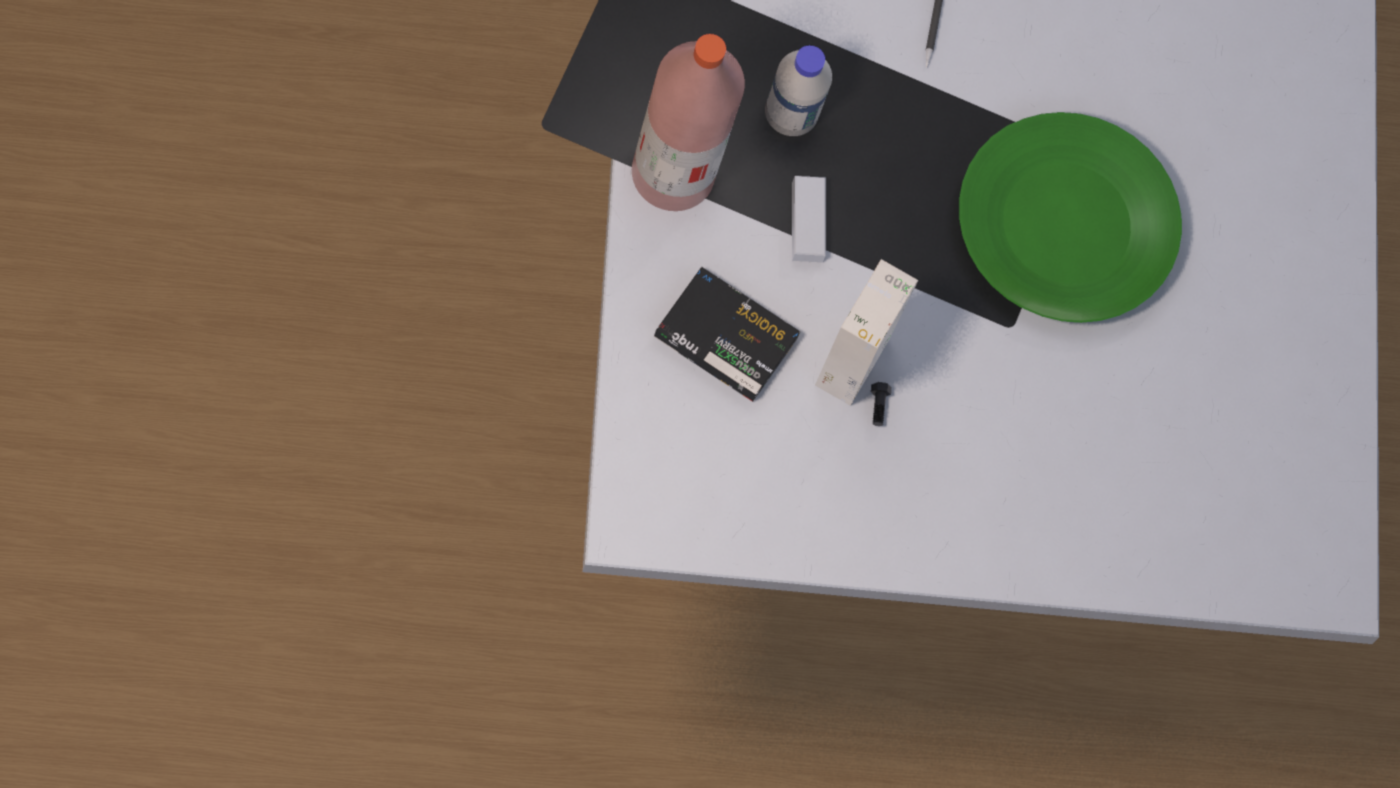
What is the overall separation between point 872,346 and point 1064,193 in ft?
1.244

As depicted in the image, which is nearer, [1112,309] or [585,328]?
[1112,309]

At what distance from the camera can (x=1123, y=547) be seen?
156.47 inches

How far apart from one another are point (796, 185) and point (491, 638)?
3.218 ft

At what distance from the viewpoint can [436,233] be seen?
16.286 feet

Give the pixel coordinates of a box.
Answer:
(727, 334)

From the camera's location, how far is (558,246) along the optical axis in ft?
16.335

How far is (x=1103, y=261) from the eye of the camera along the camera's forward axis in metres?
4.076

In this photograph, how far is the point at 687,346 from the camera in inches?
156.09

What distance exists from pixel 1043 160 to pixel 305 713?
4.044ft

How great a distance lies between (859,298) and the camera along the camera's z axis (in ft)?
12.614

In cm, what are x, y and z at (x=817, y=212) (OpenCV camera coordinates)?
(12.3, -19.0, 403.5)

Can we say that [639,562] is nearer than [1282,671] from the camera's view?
Yes

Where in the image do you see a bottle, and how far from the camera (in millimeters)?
[687, 124], 3831 millimeters

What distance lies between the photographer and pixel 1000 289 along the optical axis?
4.030 meters

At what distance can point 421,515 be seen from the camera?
4.834m

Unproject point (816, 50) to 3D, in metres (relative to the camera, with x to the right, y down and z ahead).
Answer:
(0.120, -0.353, 3.974)

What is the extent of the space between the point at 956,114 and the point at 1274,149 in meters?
0.347
